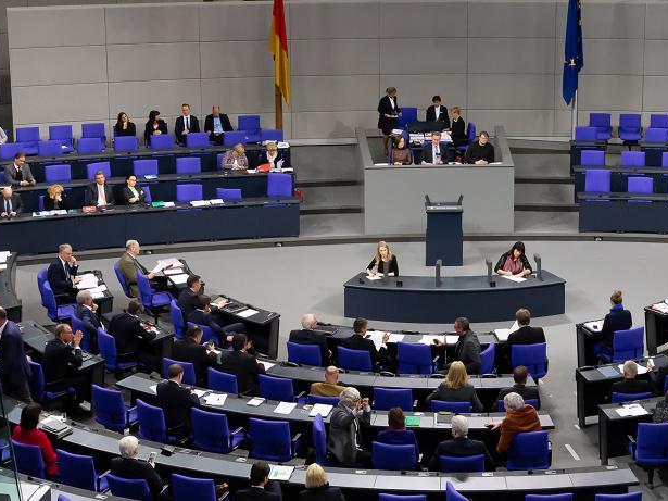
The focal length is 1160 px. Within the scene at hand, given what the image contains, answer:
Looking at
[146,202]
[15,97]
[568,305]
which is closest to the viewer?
[568,305]

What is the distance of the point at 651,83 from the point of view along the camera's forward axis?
25274 mm

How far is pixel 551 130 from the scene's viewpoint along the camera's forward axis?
84.5ft

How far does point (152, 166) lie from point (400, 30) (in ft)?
22.4

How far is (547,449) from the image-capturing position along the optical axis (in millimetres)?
11178

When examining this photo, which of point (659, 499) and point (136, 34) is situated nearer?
point (659, 499)

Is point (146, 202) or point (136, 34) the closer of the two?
point (146, 202)

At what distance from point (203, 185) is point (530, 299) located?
7.35m

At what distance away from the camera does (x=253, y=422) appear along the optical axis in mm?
11330

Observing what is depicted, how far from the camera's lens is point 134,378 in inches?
503

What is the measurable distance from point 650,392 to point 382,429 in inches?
117

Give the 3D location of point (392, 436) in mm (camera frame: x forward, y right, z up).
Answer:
(10881, 547, -1733)

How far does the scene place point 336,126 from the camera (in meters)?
25.7

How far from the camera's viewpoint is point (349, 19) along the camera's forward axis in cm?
2515

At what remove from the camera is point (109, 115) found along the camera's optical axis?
24.5 metres

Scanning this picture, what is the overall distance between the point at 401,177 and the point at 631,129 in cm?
667

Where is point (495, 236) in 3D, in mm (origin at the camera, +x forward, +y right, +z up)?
(20956, 2901, 253)

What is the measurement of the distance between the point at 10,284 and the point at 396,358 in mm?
5671

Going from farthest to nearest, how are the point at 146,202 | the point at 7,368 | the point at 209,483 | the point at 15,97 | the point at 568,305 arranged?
the point at 15,97, the point at 146,202, the point at 568,305, the point at 7,368, the point at 209,483

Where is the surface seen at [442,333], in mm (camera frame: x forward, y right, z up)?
(15213, 1415, -1076)

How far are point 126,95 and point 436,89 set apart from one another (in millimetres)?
6687

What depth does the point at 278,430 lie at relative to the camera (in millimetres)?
11327

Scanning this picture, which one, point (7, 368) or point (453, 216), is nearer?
point (7, 368)
